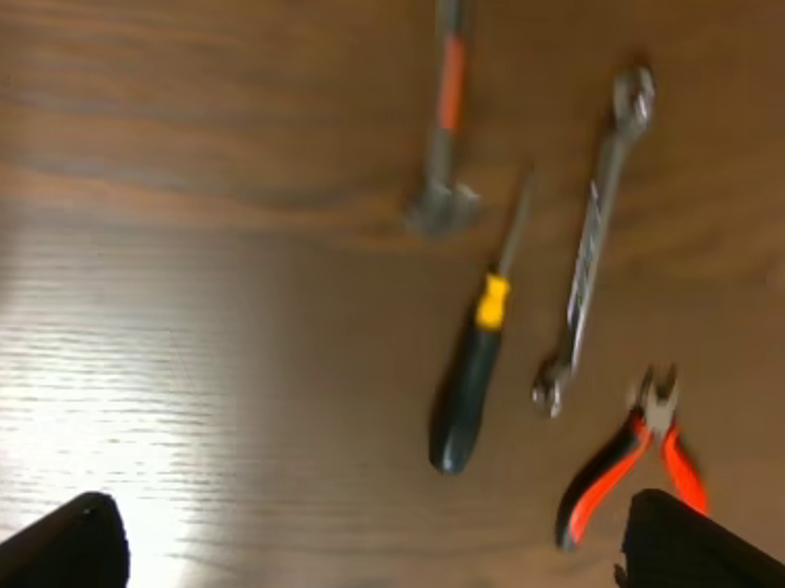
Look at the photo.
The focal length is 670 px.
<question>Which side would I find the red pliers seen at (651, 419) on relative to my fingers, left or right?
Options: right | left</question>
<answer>right</answer>
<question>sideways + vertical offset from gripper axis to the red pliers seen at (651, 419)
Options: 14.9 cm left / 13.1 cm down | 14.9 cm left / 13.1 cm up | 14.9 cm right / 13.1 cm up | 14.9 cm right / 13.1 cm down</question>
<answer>14.9 cm right / 13.1 cm down</answer>
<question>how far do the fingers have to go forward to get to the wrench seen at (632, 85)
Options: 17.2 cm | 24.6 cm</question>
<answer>24.6 cm</answer>
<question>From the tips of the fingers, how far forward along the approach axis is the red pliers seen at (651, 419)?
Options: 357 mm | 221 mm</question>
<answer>221 mm</answer>
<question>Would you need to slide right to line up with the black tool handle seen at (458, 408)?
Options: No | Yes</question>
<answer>Yes</answer>
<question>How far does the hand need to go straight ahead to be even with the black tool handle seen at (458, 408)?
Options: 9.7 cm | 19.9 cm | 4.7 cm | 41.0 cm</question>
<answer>19.9 cm</answer>
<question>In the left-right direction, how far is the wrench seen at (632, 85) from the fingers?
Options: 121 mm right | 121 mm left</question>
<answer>121 mm right</answer>
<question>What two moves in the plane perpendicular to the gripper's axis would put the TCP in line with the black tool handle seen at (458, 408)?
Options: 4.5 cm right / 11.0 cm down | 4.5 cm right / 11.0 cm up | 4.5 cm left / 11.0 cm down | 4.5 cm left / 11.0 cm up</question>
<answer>4.5 cm right / 11.0 cm down</answer>
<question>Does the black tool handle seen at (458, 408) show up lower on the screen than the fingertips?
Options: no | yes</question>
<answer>no</answer>
